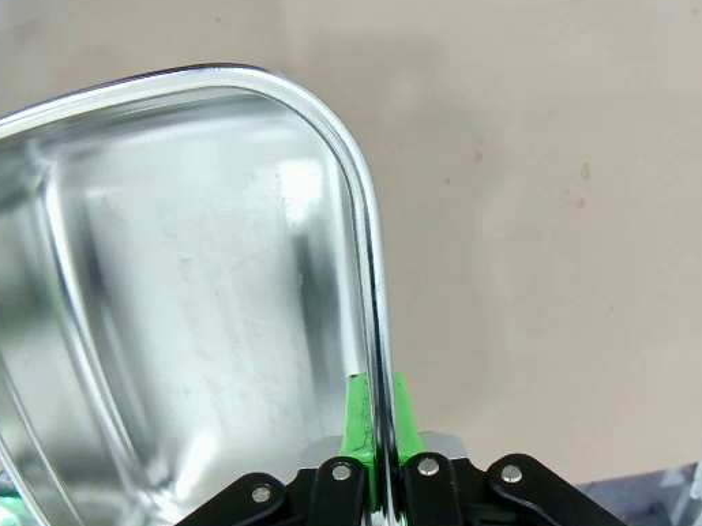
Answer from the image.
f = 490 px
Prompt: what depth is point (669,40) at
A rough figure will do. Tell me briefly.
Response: From the lens, point (669,40) is about 28 centimetres away.

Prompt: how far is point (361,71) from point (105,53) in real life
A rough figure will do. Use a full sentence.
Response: The vector from point (105,53) to point (361,71) has a length of 18 centimetres.

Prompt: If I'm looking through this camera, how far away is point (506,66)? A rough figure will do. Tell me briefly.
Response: In camera coordinates, point (506,66) has a depth of 30 centimetres.

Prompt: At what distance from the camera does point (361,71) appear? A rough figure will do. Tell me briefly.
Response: Looking through the camera, point (361,71) is about 30 centimetres away.

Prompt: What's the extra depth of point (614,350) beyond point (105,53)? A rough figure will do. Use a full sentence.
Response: The distance from the camera to point (614,350) exceeds that to point (105,53) by 6 centimetres.

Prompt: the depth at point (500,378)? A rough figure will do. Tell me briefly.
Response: The camera depth at point (500,378) is 37 centimetres.

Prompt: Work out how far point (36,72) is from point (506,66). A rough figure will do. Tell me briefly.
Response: The Euclidean distance from point (36,72) to point (506,66) measures 33 centimetres.

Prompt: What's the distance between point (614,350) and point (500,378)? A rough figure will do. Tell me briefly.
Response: Point (614,350) and point (500,378) sit about 10 centimetres from each other.

